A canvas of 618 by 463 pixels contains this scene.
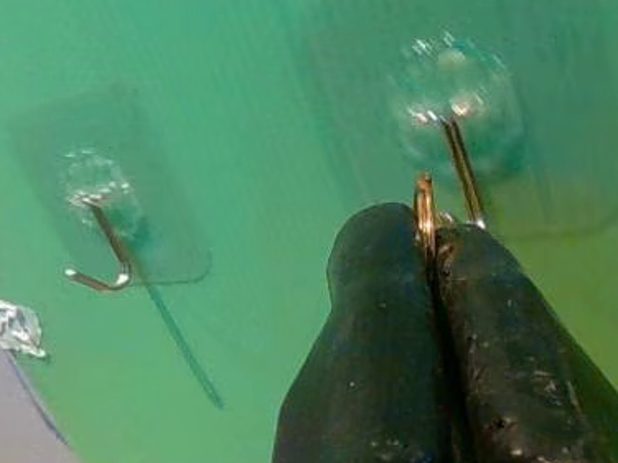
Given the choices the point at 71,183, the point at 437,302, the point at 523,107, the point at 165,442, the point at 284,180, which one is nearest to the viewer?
the point at 437,302

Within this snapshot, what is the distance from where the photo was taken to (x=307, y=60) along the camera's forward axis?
139 millimetres

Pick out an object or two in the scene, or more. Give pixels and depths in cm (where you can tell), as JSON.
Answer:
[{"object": "hook", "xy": [460, 170], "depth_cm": 13.1}, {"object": "thin brass-coloured ring", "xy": [422, 200]}]

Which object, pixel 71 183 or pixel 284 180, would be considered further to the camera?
pixel 71 183

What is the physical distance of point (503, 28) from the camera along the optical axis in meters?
0.116

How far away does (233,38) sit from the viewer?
0.145 m

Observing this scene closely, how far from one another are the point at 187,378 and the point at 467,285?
0.521 ft

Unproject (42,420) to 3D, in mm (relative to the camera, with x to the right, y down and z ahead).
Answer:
(-108, 77, 286)

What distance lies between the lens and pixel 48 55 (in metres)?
0.174

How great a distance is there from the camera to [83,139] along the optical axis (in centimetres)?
18.4

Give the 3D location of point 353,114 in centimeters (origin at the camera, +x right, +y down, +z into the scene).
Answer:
(1.0, -2.5, 14.0)

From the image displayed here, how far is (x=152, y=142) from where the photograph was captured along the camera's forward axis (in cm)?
17.2

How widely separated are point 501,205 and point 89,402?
0.611 ft

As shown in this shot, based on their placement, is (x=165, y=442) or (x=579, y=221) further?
(x=165, y=442)

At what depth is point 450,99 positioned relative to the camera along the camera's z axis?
0.127 m

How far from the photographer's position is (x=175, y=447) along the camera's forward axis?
0.246 metres

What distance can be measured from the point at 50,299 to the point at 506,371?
0.655 feet

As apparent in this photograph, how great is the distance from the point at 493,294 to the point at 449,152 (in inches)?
2.55
